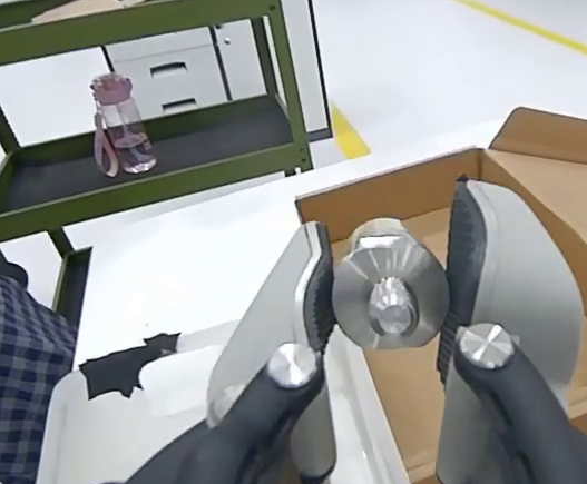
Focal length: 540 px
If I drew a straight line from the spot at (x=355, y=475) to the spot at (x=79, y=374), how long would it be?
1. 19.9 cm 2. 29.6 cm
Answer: 1.
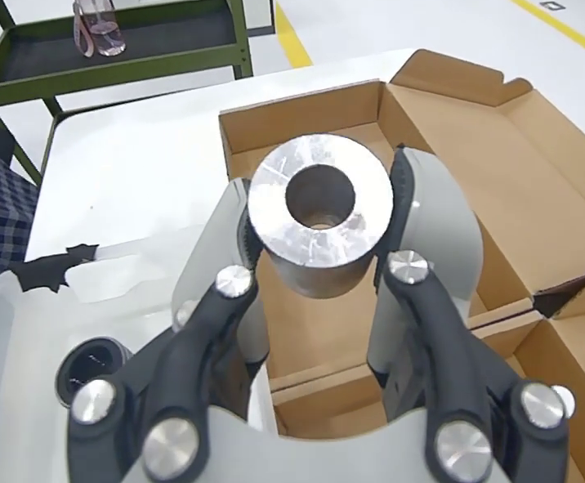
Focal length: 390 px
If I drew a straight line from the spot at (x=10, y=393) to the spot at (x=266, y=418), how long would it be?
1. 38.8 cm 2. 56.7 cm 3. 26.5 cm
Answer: 3.
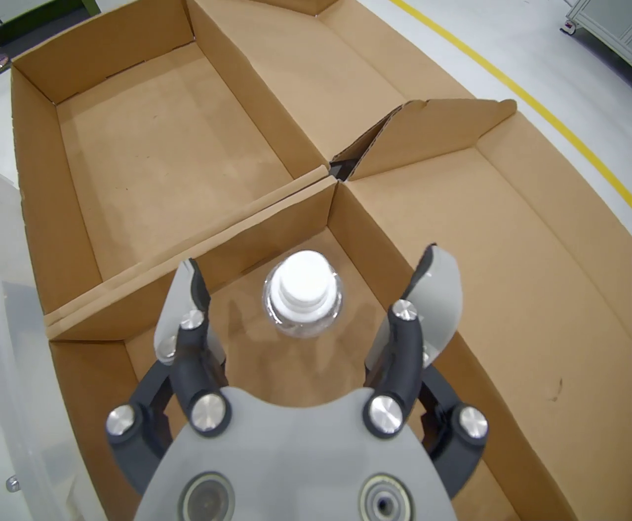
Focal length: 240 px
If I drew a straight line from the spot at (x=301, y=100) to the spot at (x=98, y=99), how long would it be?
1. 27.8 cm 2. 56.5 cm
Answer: 1.
